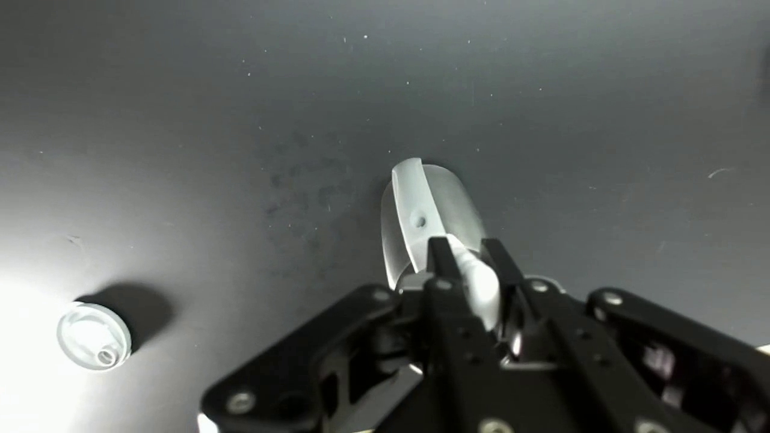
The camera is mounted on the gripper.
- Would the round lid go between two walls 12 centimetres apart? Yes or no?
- yes
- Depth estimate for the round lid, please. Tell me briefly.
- Depth: 52.2 centimetres.
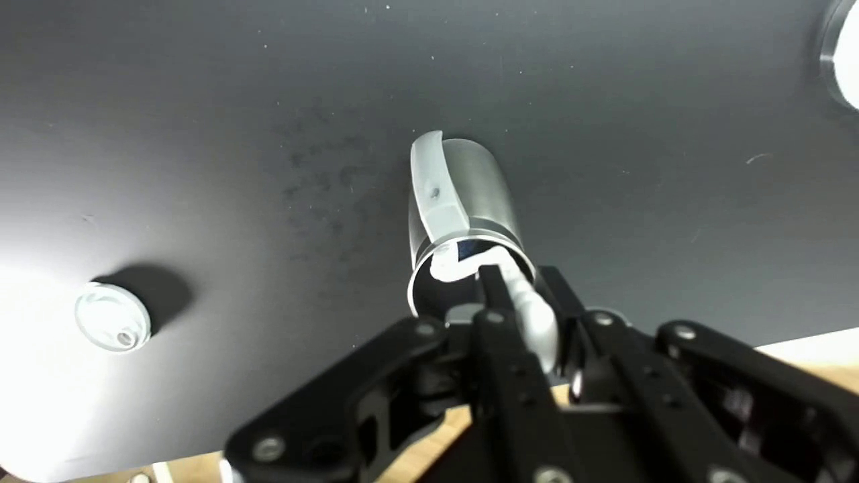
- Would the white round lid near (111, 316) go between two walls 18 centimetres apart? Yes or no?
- yes
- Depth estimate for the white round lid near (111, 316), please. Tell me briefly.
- Depth: 57.3 centimetres.
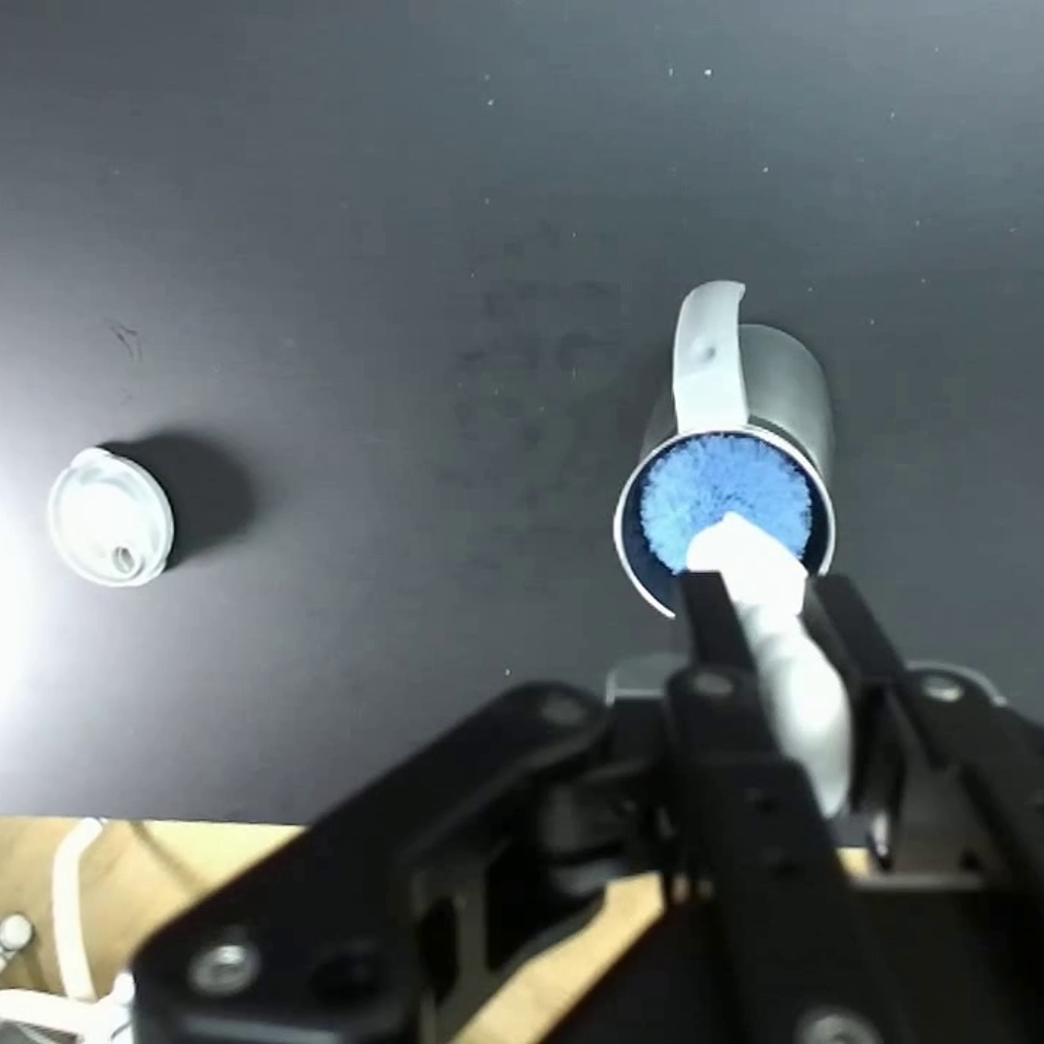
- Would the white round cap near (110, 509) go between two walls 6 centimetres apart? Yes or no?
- no
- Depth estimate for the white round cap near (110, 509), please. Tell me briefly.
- Depth: 70.4 centimetres.
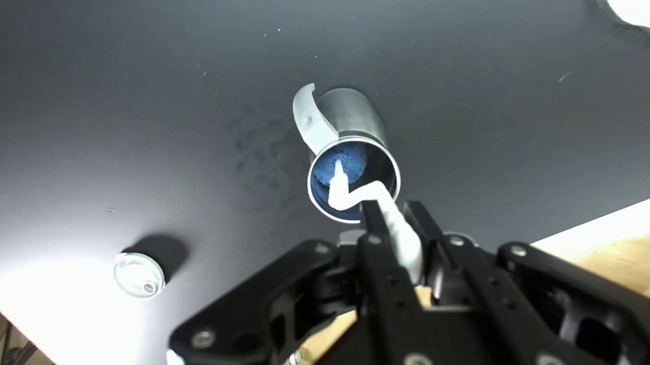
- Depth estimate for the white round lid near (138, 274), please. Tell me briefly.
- Depth: 63.6 centimetres.
